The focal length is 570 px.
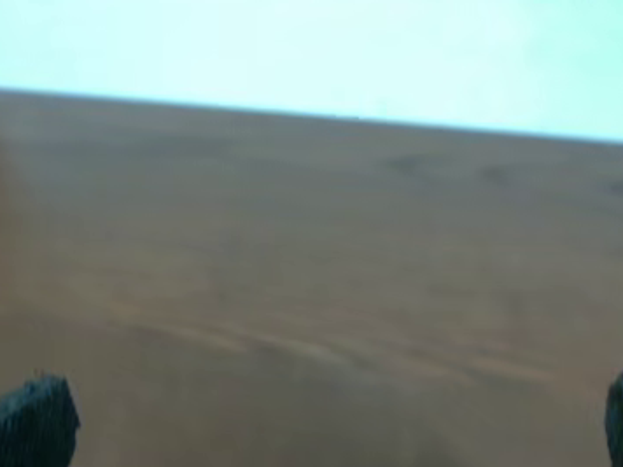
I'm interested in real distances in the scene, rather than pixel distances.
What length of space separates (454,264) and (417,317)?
63mm

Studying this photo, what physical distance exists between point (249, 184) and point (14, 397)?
0.422 metres

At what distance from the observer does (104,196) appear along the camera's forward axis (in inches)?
19.10

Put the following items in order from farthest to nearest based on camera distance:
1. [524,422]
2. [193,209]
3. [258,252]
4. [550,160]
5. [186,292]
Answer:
[550,160] → [193,209] → [258,252] → [186,292] → [524,422]

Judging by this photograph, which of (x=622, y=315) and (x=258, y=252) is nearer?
(x=622, y=315)

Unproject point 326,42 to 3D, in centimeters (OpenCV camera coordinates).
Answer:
(1.6, -19.6, 57.6)

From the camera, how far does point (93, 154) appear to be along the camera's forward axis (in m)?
0.551

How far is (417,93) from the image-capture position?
0.584 meters

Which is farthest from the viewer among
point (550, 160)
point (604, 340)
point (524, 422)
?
point (550, 160)

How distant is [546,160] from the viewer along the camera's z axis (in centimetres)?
53.7

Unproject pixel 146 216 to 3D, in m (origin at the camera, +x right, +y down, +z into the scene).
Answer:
(-0.132, -0.014, 0.461)

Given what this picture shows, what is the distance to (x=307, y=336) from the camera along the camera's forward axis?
0.347 m

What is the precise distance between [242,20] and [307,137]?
140mm

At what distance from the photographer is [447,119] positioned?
0.593 m

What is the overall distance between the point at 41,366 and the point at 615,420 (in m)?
0.316

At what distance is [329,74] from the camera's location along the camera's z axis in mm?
595

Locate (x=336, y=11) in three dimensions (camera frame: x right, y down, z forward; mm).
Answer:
(25, -221, 554)

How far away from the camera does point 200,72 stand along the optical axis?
0.627m

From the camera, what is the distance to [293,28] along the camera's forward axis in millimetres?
575

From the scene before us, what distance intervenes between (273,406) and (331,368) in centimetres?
4.1

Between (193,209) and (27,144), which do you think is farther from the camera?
(27,144)

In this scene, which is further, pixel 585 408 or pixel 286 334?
pixel 286 334

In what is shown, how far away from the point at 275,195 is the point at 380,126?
17.4 centimetres
